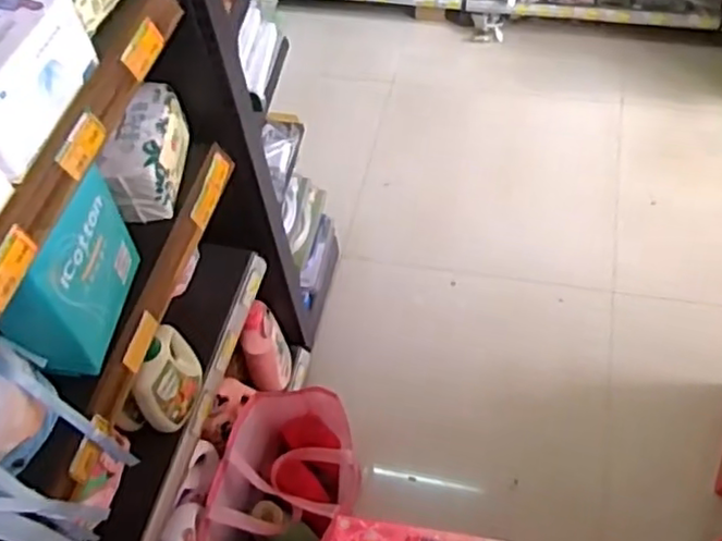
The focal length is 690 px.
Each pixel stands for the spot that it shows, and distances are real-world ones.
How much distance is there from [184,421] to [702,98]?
1.919 m

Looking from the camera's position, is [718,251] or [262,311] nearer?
[262,311]

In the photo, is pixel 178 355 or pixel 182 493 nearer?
pixel 178 355

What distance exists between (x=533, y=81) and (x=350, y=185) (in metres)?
0.831

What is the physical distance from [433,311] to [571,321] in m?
0.365

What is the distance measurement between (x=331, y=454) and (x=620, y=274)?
1.003m

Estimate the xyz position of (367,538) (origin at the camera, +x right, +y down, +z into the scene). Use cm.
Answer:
(0.9, 37.4, 92.1)

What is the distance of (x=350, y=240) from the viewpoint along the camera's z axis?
196.9cm

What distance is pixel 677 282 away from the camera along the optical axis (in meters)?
1.955

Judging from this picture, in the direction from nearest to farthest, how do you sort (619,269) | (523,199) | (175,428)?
1. (175,428)
2. (619,269)
3. (523,199)

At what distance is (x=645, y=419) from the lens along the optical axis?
1.652 metres

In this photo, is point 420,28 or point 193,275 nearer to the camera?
point 193,275

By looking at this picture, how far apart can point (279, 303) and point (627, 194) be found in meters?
1.153

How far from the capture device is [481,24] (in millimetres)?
2477

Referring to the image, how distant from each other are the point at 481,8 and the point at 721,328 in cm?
139.2

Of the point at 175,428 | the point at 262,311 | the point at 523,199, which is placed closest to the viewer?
the point at 175,428

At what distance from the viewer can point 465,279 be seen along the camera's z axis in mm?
1906

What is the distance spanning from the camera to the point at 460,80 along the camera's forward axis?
250.4 cm

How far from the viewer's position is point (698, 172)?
83.44 inches

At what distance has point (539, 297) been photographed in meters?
1.854

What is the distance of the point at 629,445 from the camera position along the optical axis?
5.340 feet

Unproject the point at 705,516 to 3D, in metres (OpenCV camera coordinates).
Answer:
(0.782, 0.560, 1.489)

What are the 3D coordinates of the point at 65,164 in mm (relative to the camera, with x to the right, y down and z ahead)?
(-332, -115, 802)
